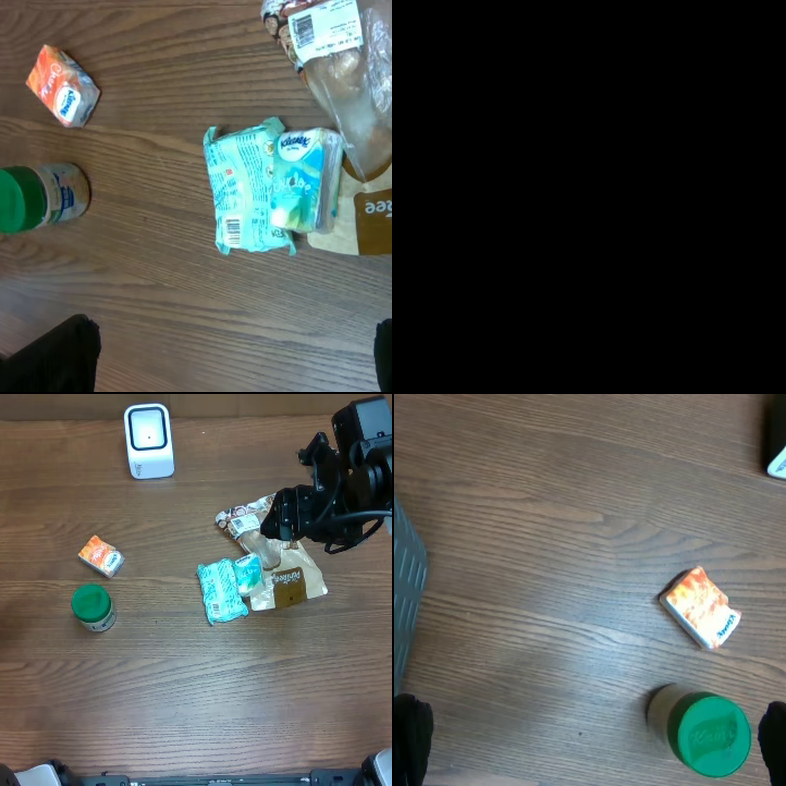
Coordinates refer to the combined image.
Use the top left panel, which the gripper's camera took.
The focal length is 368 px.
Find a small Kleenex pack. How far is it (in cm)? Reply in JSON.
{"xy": [303, 180], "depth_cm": 26.3}
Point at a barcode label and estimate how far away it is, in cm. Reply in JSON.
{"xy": [324, 26], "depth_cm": 25.8}
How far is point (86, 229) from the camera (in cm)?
43.8
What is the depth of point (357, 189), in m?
0.264
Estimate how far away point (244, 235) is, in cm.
33.2
